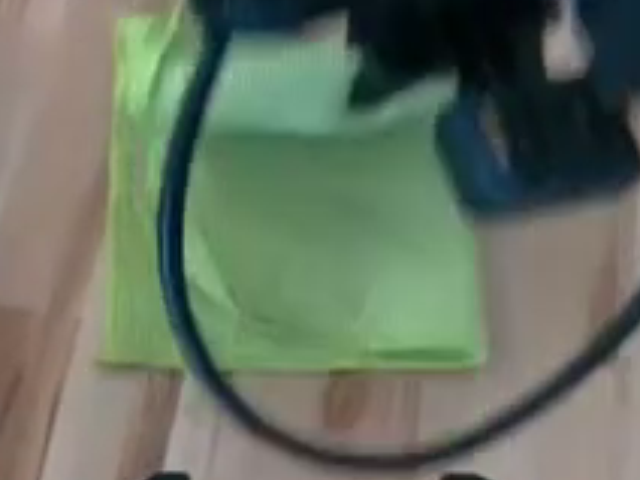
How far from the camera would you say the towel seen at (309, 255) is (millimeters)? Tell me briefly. From the viewpoint of this photo, the towel seen at (309, 255) is 413 millimeters away.
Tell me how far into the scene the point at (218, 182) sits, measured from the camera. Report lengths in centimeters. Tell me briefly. The z-distance from the camera to the point at (218, 182) is 42.0 centimeters.
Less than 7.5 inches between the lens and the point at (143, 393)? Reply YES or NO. NO
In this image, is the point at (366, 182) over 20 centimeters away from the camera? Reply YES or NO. YES
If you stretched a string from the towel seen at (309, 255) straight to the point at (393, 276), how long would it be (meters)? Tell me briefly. The estimated distance from the point at (393, 276) to the towel seen at (309, 255) is 0.037 meters.
